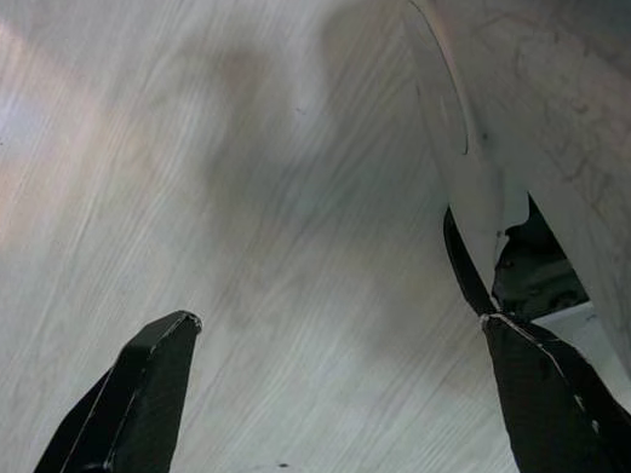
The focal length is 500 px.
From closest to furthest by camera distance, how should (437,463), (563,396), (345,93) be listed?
(563,396) → (345,93) → (437,463)

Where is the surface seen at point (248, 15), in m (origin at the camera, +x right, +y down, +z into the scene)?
(-0.052, -0.173, 0.385)

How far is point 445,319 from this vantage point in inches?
16.68

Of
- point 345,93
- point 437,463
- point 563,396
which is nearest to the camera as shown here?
point 563,396

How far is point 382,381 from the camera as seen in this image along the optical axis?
0.437 metres

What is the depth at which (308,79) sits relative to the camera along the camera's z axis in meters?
0.389

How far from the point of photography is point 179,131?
406 millimetres

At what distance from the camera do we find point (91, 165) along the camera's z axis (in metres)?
0.418

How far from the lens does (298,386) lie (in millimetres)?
442

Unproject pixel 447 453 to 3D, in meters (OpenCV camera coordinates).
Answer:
(0.123, 0.201, 0.451)

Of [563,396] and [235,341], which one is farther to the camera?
[235,341]

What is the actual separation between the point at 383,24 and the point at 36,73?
0.290 metres

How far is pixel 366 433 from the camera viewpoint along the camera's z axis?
448mm

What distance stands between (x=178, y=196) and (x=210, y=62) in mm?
112

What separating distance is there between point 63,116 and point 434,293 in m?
0.349

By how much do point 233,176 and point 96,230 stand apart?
0.134 meters

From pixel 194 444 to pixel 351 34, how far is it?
1.285 feet

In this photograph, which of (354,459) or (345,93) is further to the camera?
(354,459)

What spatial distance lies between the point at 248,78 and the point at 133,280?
0.661 ft

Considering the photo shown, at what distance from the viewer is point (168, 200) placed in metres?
0.416

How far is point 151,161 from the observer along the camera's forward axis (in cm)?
41.2

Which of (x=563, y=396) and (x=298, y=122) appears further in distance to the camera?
(x=298, y=122)

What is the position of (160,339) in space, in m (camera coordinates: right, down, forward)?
(-0.029, 0.019, 0.090)
